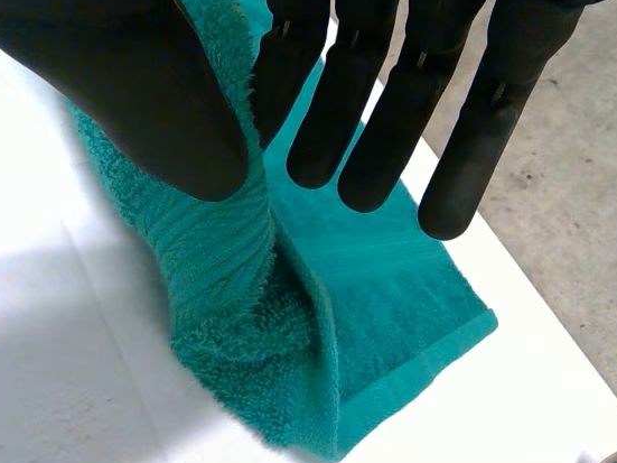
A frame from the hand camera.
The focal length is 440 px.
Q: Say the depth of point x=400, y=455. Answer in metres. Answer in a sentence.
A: The range from the camera to point x=400, y=455 is 0.206 m.
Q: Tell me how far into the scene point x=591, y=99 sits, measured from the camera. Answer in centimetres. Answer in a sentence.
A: The camera is separated from point x=591, y=99 by 51.9 cm.
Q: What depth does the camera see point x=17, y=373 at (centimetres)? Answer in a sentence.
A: Point x=17, y=373 lies at roughly 12.0 cm from the camera.
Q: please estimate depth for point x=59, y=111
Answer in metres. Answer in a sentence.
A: The distance between the lens and point x=59, y=111 is 0.186 m.
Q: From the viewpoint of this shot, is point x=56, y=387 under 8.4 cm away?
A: no
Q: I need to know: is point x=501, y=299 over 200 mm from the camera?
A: yes
